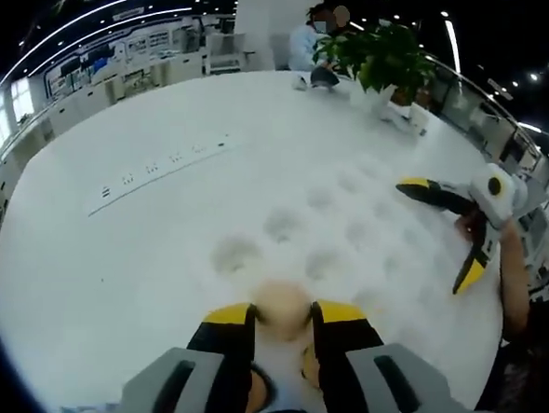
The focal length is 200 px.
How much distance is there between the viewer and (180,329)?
4.99 inches

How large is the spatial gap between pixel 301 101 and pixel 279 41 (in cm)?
139.8

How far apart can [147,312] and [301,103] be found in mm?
551

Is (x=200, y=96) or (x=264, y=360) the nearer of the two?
(x=264, y=360)

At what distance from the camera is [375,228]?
0.18 metres

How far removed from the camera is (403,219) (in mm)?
196

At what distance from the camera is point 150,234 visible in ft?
0.60

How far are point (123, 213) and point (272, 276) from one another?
0.20m

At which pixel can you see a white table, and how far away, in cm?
(113,255), 15.8 cm

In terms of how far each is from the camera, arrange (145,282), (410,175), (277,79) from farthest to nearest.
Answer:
(277,79) > (410,175) > (145,282)

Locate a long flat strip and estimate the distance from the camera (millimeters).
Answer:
(155, 172), 250 millimeters

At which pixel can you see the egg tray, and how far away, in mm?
(346, 228), 179 mm

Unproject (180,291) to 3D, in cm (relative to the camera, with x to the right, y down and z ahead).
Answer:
(-8.4, 7.5, 15.0)

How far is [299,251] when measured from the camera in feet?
0.52

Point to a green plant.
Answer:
(383, 54)

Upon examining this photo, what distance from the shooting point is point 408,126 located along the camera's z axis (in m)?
0.49

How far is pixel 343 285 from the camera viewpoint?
0.14 meters

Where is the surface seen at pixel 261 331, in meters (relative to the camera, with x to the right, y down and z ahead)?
(-0.009, 0.082, 0.110)

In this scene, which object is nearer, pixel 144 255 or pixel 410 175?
pixel 144 255

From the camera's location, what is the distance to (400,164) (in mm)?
339

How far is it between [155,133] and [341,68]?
58.3cm

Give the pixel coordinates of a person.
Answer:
[309,40]
